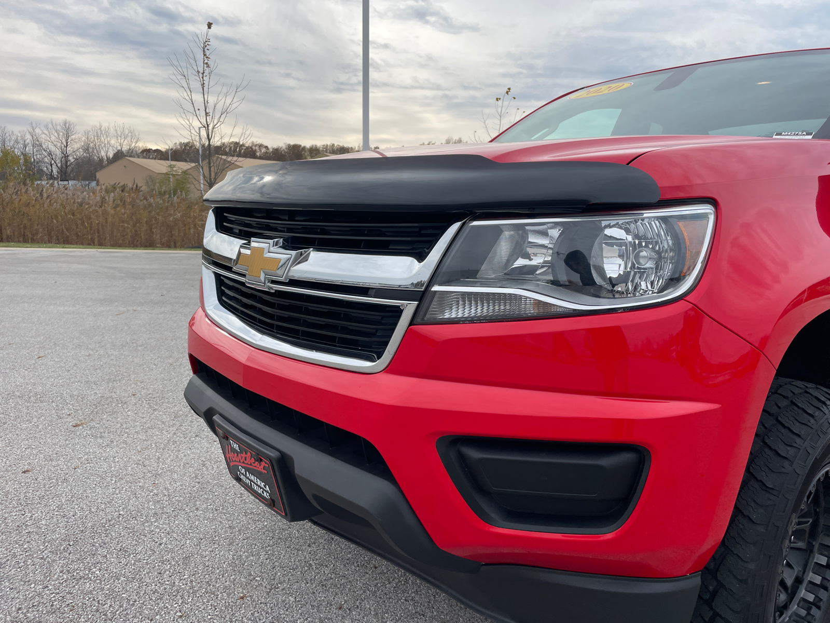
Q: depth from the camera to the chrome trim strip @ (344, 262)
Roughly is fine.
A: 1.5 m
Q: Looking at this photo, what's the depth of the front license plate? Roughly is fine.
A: 1.8 m
